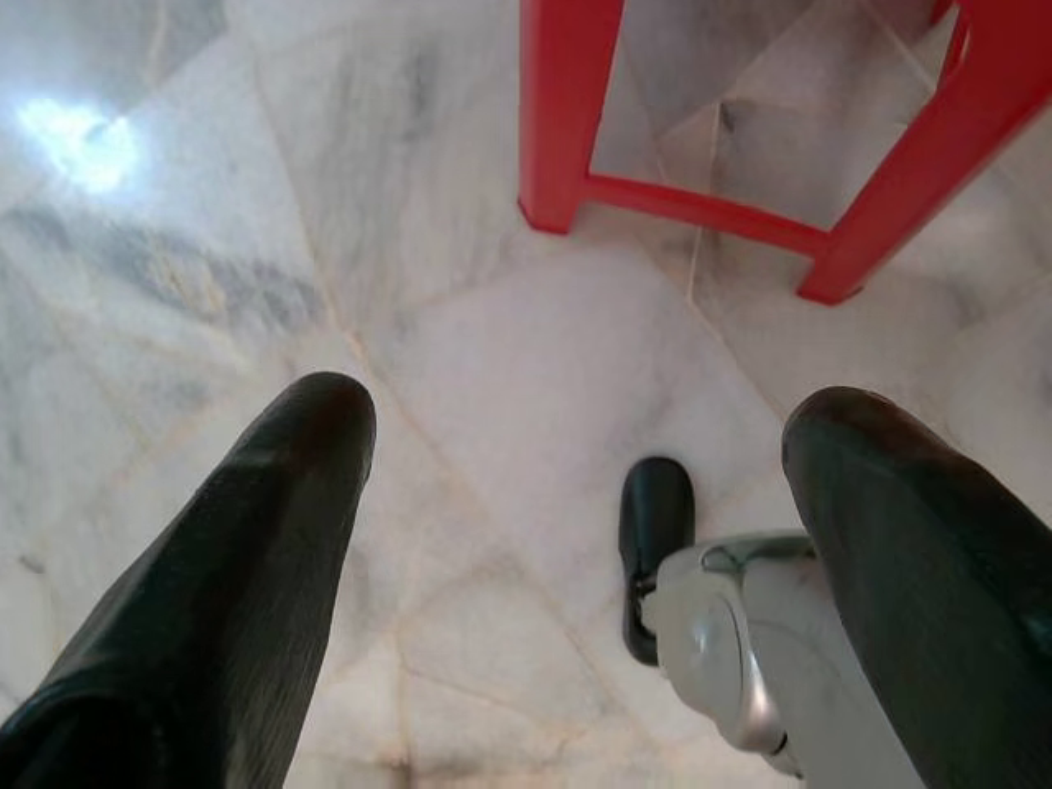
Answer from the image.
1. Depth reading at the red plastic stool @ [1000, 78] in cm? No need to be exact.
32 cm
